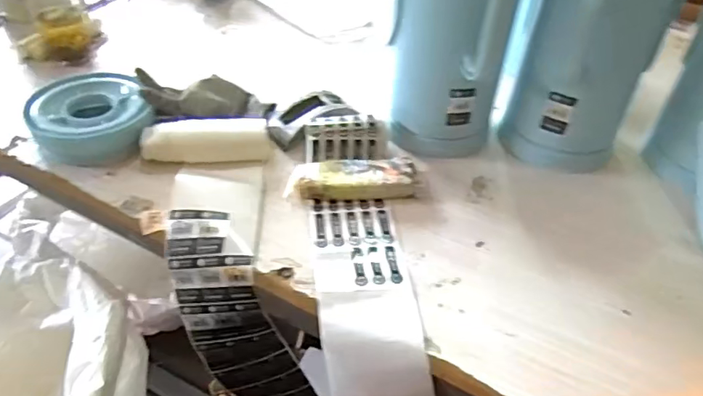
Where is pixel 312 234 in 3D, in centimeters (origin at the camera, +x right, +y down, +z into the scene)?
(-4.4, 4.1, 62.4)

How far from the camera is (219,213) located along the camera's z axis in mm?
621

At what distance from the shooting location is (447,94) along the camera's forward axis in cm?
66.8

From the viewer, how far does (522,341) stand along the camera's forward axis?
53.0 cm

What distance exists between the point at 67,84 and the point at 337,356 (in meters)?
0.506

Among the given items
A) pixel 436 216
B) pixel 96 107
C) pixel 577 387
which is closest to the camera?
pixel 577 387

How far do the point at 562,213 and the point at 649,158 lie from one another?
18.4 cm

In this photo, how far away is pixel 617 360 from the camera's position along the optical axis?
51.7 cm

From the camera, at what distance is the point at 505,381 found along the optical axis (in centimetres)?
49.8

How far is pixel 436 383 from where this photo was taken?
52.1 centimetres

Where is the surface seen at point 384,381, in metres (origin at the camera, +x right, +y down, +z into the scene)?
(0.032, 0.178, 0.532)

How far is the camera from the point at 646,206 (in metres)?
0.679

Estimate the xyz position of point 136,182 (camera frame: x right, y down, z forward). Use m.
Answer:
(-0.266, -0.020, 0.676)

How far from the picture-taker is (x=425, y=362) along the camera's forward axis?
521 mm

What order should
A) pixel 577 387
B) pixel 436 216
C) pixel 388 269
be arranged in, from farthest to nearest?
pixel 436 216, pixel 388 269, pixel 577 387

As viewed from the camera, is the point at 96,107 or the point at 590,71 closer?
the point at 590,71

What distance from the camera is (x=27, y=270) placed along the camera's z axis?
0.672 metres

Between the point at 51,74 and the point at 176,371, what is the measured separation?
0.565m

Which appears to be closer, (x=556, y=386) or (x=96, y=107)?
(x=556, y=386)

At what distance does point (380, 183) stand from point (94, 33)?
1.900ft

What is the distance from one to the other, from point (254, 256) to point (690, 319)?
45.8cm

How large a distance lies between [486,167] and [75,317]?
54.1 cm

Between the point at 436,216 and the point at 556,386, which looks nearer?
the point at 556,386
